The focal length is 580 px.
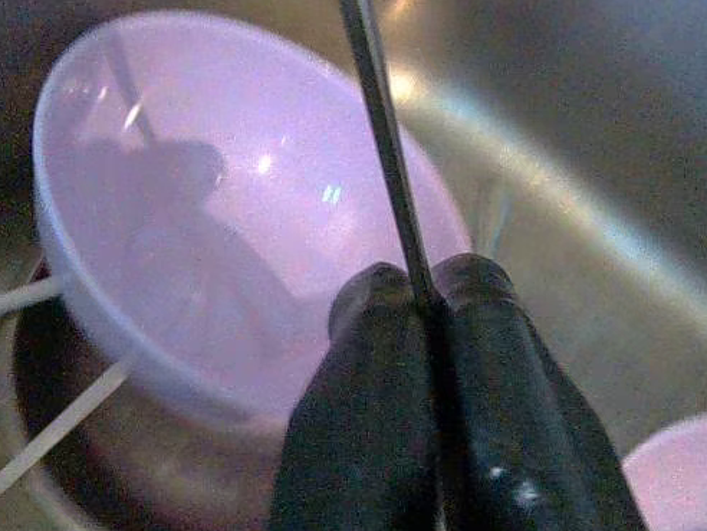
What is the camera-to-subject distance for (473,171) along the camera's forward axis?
276mm

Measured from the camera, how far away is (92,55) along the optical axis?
16.1 cm

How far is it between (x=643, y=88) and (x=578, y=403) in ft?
0.69

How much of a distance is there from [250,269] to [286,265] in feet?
0.04

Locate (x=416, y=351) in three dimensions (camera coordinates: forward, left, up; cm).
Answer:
(7.0, -0.8, -1.0)

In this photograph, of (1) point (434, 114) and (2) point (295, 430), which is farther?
(1) point (434, 114)

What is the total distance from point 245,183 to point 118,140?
4.7cm

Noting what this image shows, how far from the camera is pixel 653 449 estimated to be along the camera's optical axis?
18.0 centimetres

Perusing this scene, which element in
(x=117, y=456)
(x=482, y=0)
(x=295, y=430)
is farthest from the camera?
(x=482, y=0)

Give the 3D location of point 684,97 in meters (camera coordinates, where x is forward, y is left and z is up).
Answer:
(0.224, -0.133, 0.068)

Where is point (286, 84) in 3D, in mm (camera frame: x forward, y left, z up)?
(200, 24, 64)

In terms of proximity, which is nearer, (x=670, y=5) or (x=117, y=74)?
(x=117, y=74)

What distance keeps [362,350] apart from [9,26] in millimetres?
149

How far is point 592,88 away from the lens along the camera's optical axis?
0.24m

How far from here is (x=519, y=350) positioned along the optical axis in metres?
0.07

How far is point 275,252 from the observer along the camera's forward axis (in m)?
0.20

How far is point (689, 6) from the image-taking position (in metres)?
0.21

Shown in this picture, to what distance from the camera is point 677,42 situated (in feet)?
0.71

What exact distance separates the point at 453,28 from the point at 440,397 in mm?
222

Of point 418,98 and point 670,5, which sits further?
point 418,98

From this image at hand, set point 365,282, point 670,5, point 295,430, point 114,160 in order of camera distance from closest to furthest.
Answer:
point 295,430 → point 365,282 → point 114,160 → point 670,5

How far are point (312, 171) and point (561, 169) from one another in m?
0.13

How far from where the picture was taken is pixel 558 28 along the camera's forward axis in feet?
0.79
